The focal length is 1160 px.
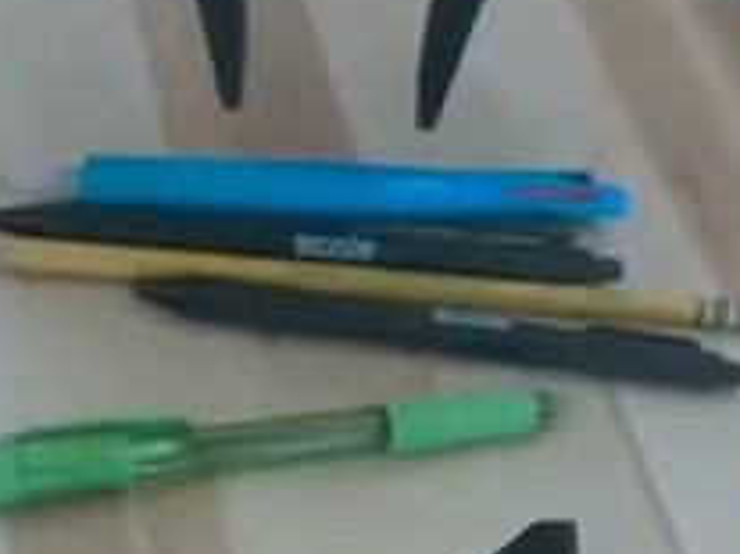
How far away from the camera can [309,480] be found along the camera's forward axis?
0.799ft

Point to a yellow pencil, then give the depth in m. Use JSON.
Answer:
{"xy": [366, 284], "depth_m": 0.276}

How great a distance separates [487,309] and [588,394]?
0.032 metres

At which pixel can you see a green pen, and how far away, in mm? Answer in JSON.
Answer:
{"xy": [187, 455], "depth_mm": 235}

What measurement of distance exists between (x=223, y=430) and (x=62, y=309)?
4.6cm

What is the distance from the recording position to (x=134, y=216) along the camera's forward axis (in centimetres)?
27.4

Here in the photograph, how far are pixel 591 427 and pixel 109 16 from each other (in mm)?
164

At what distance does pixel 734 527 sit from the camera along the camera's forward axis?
255 mm

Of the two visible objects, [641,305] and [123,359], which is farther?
[641,305]

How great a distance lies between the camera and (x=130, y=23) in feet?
1.063

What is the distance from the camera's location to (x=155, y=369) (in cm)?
25.5

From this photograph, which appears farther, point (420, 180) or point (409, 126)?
point (409, 126)

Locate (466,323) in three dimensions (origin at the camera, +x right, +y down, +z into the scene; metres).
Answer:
(0.023, 0.011, 0.268)

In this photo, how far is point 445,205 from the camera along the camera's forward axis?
0.292m

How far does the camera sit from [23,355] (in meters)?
0.252

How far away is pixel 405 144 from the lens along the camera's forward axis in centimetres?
31.7

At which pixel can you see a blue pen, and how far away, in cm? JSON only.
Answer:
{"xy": [348, 191], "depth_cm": 28.7}

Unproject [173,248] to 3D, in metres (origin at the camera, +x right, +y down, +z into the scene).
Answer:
(-0.041, -0.006, 0.271)

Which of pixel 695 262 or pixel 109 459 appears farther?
pixel 695 262

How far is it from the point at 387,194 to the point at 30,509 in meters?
0.110
